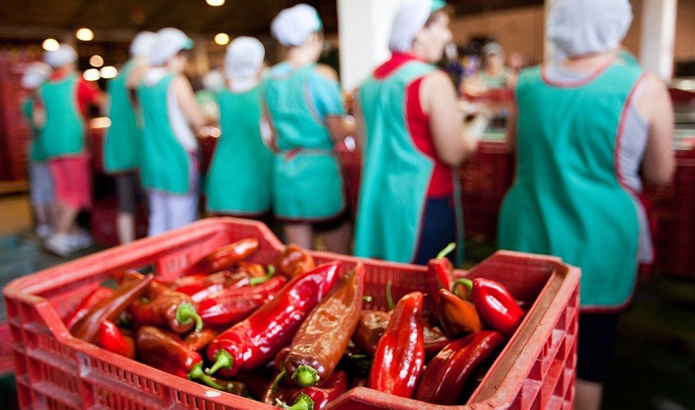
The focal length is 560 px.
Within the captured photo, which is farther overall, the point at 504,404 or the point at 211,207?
the point at 211,207

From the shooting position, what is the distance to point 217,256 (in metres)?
1.65

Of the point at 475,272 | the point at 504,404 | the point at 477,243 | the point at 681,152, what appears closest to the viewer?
the point at 504,404

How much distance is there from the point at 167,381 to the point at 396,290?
67 centimetres

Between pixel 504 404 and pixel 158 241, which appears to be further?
pixel 158 241

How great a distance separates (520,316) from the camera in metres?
1.17

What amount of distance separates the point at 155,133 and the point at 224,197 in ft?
2.77

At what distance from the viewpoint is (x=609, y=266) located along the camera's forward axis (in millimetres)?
1910

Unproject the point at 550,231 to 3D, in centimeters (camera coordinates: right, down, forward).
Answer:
(72, 9, 197)

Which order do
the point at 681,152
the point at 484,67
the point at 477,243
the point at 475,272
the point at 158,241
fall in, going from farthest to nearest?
1. the point at 484,67
2. the point at 477,243
3. the point at 681,152
4. the point at 158,241
5. the point at 475,272

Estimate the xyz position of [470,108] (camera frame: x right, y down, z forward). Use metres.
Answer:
(0.58, -0.45, 2.63)

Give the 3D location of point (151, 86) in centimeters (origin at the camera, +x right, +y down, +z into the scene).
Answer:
(-132, -80, 377)

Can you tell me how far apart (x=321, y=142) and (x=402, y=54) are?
750mm

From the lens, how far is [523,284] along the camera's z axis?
4.37 feet

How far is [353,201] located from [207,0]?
8889 mm

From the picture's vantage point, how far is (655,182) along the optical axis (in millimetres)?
1904

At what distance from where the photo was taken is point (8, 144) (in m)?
9.13

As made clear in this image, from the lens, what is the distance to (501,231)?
2242 millimetres

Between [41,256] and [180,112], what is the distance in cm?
264

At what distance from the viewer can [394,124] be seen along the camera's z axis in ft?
7.52

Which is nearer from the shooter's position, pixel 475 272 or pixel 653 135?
pixel 475 272

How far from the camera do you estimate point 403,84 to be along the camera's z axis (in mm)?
2229

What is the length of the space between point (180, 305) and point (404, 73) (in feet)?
4.46
